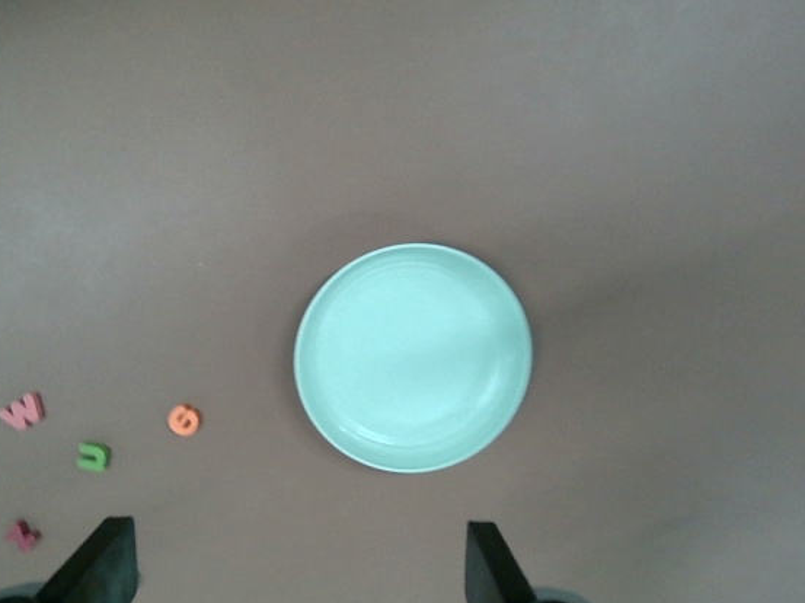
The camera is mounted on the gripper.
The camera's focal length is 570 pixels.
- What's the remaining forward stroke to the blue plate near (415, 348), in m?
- 0.330 metres
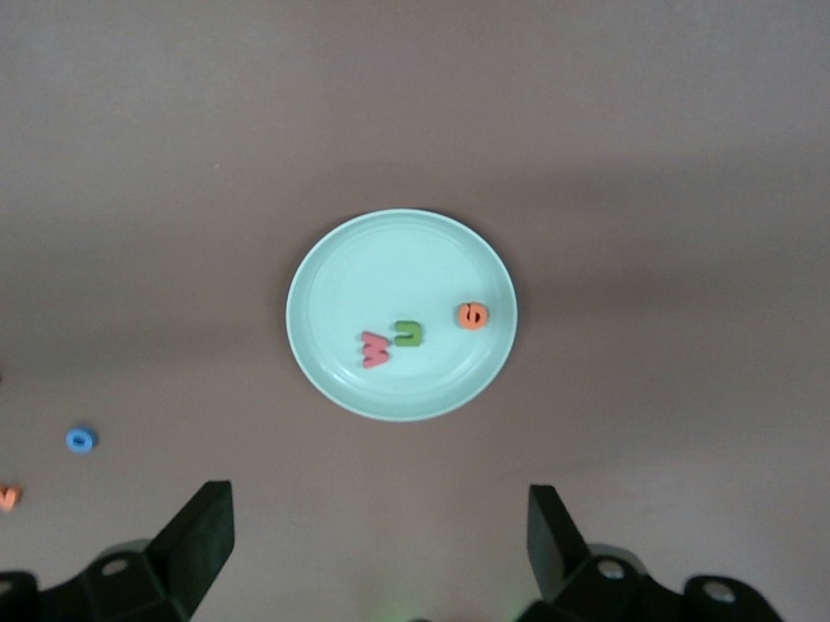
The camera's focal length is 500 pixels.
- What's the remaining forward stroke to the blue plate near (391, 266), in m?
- 0.280 metres
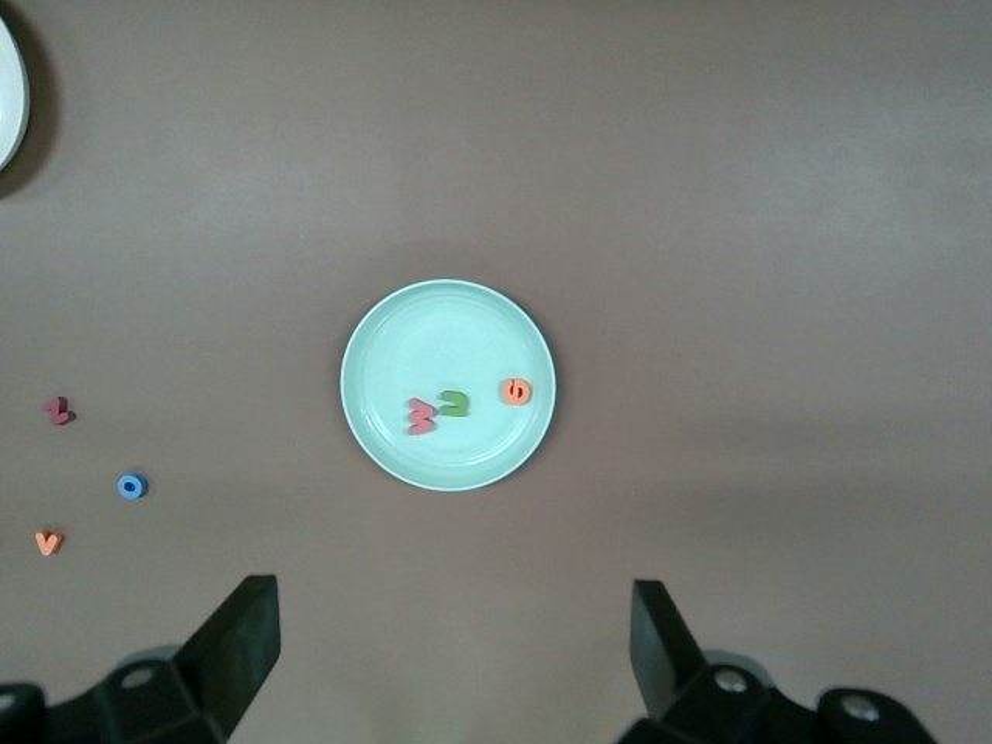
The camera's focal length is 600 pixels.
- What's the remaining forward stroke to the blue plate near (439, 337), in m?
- 0.410 metres
